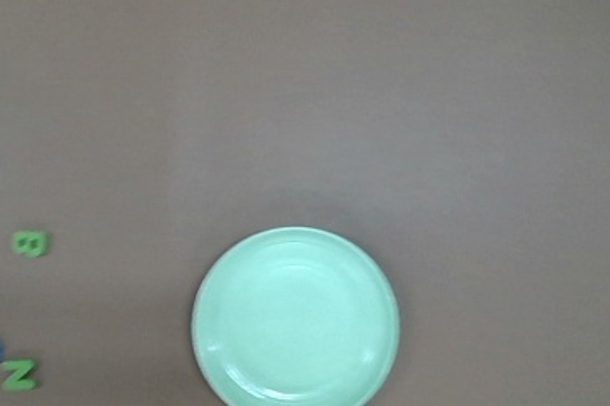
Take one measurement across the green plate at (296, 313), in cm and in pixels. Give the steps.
Physical span ≈ 20.1 cm
Opposite edges: (193, 328), (398, 328)
Span in pixels = 398 - 193 = 205 px
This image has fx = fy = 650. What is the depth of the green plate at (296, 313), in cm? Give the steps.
Distance from the camera = focal length · physical span / span in pixels = 650 · 20.1 / 205 = 63.7 cm
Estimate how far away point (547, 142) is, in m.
0.651
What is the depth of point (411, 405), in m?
0.654
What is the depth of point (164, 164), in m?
0.656
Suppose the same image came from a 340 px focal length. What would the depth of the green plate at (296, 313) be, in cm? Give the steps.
Distance from the camera = focal length · physical span / span in pixels = 340 · 20.1 / 205 = 33.3 cm
